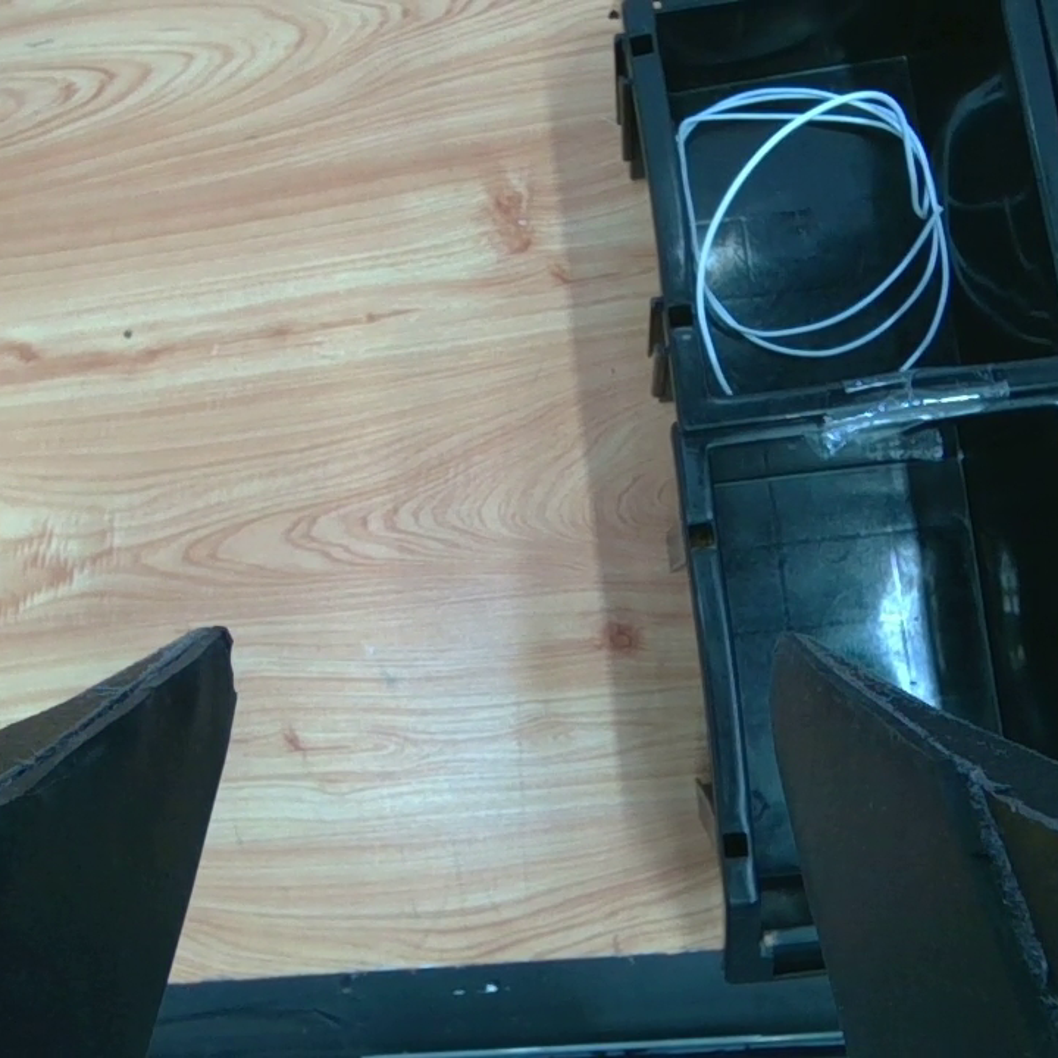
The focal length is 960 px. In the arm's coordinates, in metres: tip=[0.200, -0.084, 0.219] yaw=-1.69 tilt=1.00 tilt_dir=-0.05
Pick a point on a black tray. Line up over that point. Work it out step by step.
Black tray: at (845, 569)
Going straight down, the gripper lands at: (570, 658)
Error right in the picture ≈ 0.100 m
Error up in the picture ≈ 0.032 m
Picture right, in the arm's axes = (cos(yaw), sin(yaw)) = (cos(-1.69), sin(-1.69)) = (-0.119, -0.993)
Picture up, in the arm's axes = (-sin(yaw), cos(yaw)) = (0.993, -0.119)
Move = error right × picture right + error up × picture up = 0.100 × (-0.119, -0.993) + 0.032 × (0.993, -0.119) = (0.020, -0.103) m
New position = tip + move = (0.200, -0.084) + (0.020, -0.103) = (0.220, -0.187) m
Distance to move = √(0.020² + (-0.103)²) = 0.105 m
Lined up before the move (within 0.02 m)? 0.105 ≥ 0.02, so no
